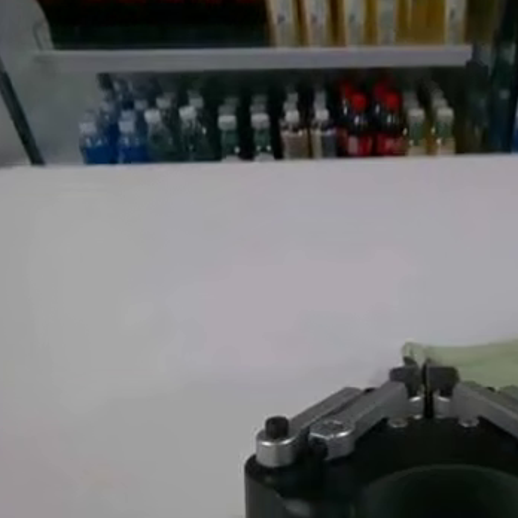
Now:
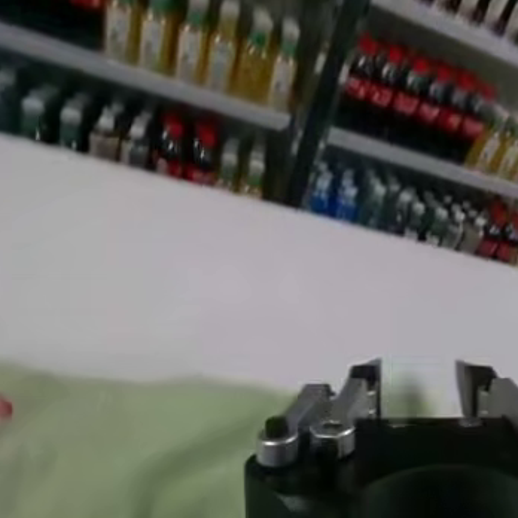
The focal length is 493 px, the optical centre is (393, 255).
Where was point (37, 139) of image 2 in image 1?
[236, 154]
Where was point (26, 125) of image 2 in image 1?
[225, 144]
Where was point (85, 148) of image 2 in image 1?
[279, 149]
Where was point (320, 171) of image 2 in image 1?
[510, 100]
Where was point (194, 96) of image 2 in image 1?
[367, 57]
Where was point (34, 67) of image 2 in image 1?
[210, 84]
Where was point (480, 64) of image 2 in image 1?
out of view
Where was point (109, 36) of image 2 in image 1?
[276, 22]
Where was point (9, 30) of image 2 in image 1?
[191, 52]
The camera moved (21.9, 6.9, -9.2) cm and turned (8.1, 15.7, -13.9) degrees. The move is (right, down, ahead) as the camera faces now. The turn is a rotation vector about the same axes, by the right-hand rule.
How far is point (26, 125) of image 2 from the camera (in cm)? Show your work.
Same point in image 1: (225, 144)
Lens distortion: too large to triangulate
Depth by eye ≈ 112.0 cm
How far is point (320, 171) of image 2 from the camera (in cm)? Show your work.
Same point in image 1: (510, 100)
Lens distortion: small
With the camera's turn undone = (510, 100) rotated by (-8.1, -15.7, 13.9) degrees = (396, 192)
Disparity in x = 396 - 320 = 76 px
Pixels from centre = 396 - 393 = 3 px
Depth = (focal length · move right - pixels from centre · move ahead) / disparity = (493 · 21.9 - 3 · (-9.2)) / 76 = (10796.7 - (-27.6)) / 76 = 10824.3 / 76 = 142.4 cm
